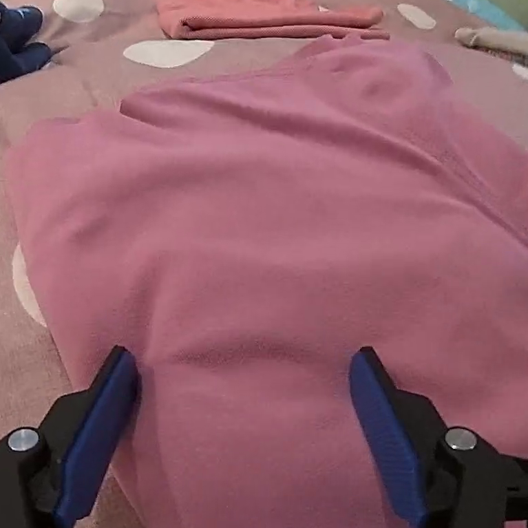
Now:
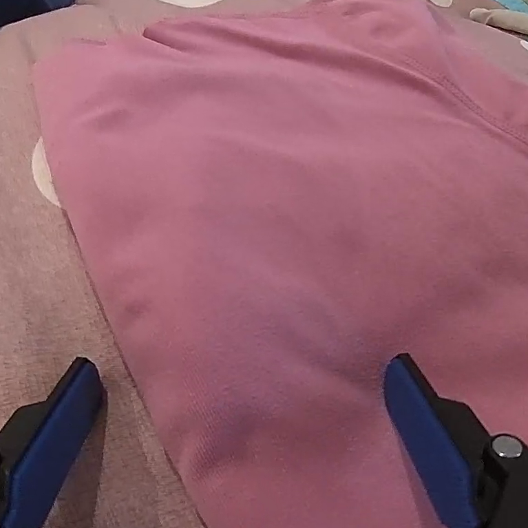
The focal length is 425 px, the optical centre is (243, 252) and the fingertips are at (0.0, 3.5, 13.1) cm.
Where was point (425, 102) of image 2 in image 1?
[426, 181]
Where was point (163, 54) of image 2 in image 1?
[140, 132]
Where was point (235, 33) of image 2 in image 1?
[217, 101]
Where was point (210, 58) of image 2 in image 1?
[191, 134]
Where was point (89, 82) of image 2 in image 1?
[63, 170]
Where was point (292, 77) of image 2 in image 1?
[280, 155]
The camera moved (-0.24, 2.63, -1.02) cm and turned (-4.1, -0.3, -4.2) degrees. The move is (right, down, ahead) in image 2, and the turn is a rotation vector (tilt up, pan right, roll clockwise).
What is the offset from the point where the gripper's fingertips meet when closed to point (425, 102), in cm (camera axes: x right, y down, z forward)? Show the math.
In image 1: (426, 181)
Lens distortion: too large to triangulate
Depth by eye ~ 17.9 cm
Right of the camera ~ 8.6 cm
Down from the camera ~ -7.1 cm
Offset = (right, down, depth) - fingertips = (8.6, -7.1, 17.9) - (0.0, 3.5, 13.1) = (8.6, -10.6, 4.8) cm
Between the fingers? no
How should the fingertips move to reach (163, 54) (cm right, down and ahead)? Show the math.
In image 1: (140, 132)
Lens distortion: too large to triangulate
Depth by eye ~ 19.3 cm
Right of the camera ~ -4.0 cm
Down from the camera ~ -9.8 cm
Offset = (right, down, depth) - fingertips = (-4.0, -9.8, 19.3) - (0.0, 3.5, 13.1) = (-4.0, -13.3, 6.2) cm
Between the fingers? no
